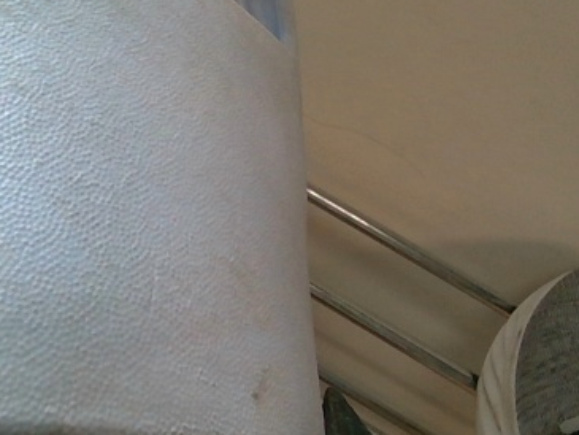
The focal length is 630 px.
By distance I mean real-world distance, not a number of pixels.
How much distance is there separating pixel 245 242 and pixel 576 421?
221mm

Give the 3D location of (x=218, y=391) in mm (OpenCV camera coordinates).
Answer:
(-8, 19, 67)

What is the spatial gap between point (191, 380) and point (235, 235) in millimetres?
19

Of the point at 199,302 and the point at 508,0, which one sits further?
the point at 508,0

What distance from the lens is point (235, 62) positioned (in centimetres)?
9.1

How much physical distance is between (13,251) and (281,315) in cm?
3.4

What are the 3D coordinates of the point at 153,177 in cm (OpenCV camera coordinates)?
(-1.5, -0.4, 7.1)

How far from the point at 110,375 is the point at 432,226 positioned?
0.345m

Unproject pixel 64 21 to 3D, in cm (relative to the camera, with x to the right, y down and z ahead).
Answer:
(-2.6, -2.2, 7.2)

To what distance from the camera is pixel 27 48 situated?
2.69 inches

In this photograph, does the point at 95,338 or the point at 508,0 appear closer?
the point at 95,338

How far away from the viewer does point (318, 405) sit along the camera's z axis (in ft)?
0.265

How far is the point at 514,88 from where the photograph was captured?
32.7 centimetres

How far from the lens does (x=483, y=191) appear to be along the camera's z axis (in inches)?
14.38

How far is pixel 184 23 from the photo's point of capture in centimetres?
8.4

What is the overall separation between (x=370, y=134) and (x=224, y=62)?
28.8 centimetres

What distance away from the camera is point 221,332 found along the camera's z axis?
70 millimetres

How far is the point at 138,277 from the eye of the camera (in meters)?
0.064

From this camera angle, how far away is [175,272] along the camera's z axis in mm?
68

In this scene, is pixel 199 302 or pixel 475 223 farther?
pixel 475 223

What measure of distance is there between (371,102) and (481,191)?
0.080 m
